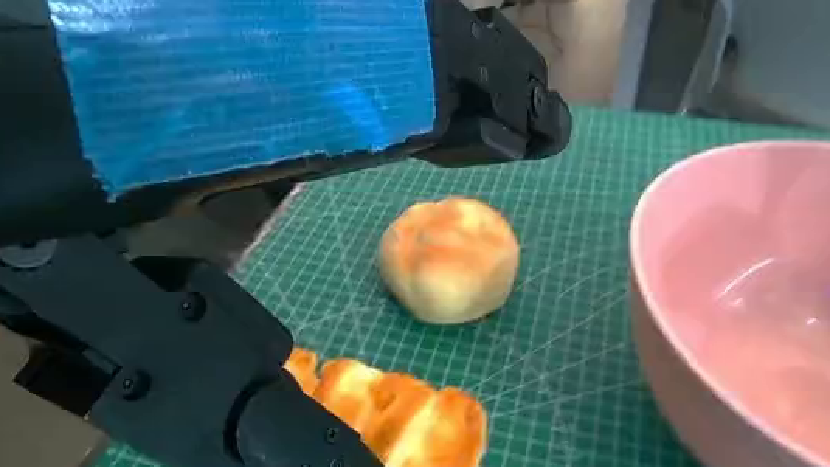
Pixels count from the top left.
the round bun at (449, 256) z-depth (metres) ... 0.32
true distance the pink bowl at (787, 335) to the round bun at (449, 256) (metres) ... 0.18
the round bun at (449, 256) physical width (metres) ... 0.08
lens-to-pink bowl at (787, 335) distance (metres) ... 0.32
